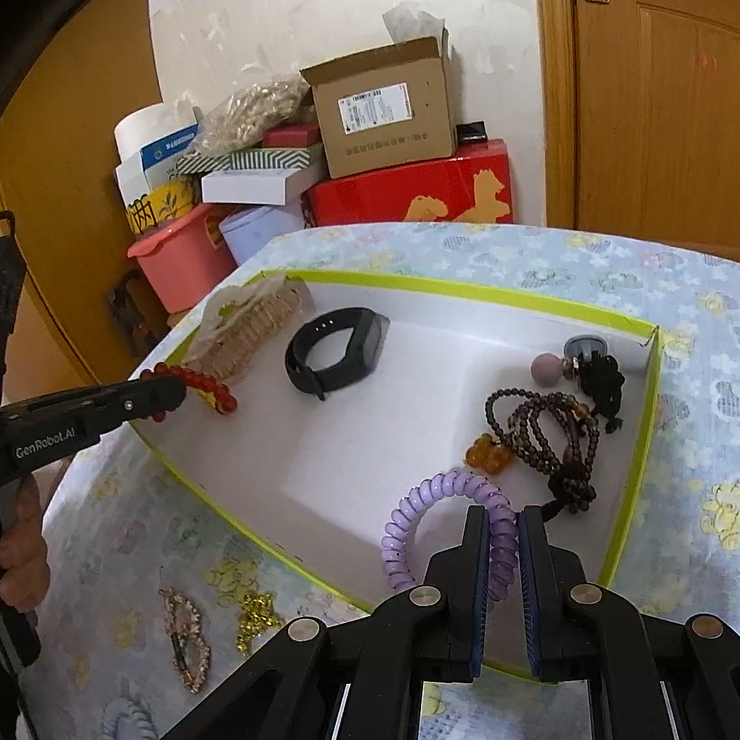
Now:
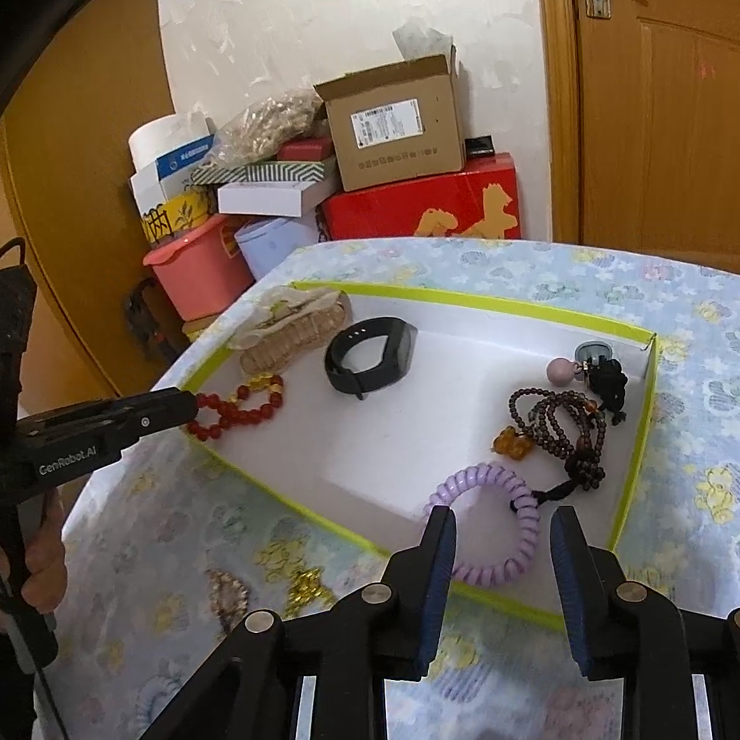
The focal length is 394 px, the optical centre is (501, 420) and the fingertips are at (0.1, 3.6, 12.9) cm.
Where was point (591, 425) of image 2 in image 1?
[582, 433]
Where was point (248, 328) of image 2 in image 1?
[209, 321]
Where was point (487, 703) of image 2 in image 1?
out of view
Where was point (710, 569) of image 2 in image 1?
[717, 606]
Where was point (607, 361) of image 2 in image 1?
[601, 357]
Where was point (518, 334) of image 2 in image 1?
[501, 326]
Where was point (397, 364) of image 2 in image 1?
[363, 360]
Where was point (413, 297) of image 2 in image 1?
[387, 285]
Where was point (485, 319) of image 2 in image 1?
[465, 309]
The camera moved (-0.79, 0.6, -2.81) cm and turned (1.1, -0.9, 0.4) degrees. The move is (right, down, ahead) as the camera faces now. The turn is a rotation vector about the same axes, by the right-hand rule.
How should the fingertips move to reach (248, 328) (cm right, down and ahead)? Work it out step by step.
In image 1: (209, 321)
Lens distortion: too large to triangulate
Estimated depth ~ 23.2 cm
Right of the camera ~ -18.0 cm
Down from the camera ~ -6.6 cm
From the fingertips = (right, down, depth) - fingertips = (-18.0, -6.6, 23.2) - (0.1, 3.6, 12.9) = (-18.1, -10.2, 10.3) cm
Between the fingers? no
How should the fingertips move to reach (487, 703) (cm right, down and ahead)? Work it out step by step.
In image 1: out of view, so can't triangulate
Estimated depth ~ 11.8 cm
Right of the camera ~ -0.5 cm
Down from the camera ~ 10.5 cm
From the fingertips = (right, down, depth) - fingertips = (-0.5, 10.5, 11.8) - (0.1, 3.6, 12.9) = (-0.6, 6.9, -1.1) cm
Between the fingers? no
